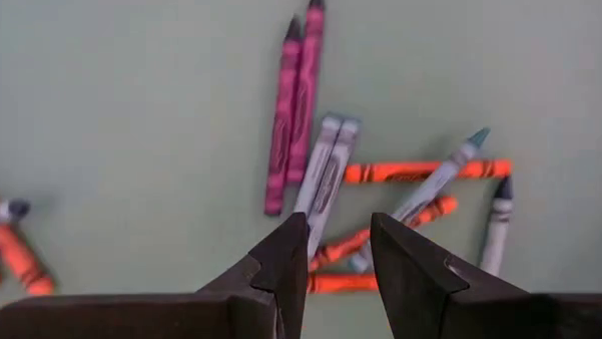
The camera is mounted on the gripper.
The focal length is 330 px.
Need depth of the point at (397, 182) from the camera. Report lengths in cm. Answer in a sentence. The range from the camera to the point at (397, 182) is 15.6 cm.
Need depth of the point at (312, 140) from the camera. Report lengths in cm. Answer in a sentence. The range from the camera to the point at (312, 140) is 15.2 cm.
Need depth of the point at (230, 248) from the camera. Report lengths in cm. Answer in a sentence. The range from the camera to the point at (230, 248) is 15.6 cm.
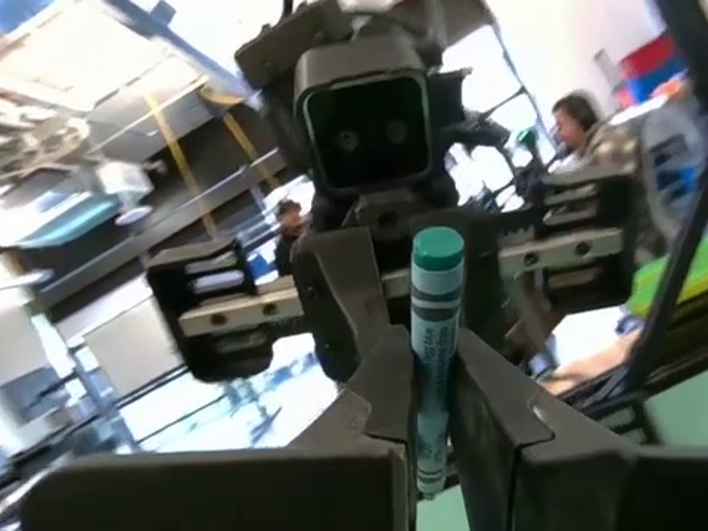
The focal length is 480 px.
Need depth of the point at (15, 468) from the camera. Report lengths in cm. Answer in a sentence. The range from the camera to the point at (15, 468) is 305.4 cm.
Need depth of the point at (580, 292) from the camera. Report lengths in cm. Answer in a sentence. The range from the camera to the point at (580, 292) is 20.0 cm.
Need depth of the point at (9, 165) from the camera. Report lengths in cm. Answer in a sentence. The range from the camera to the point at (9, 165) is 312.9 cm.
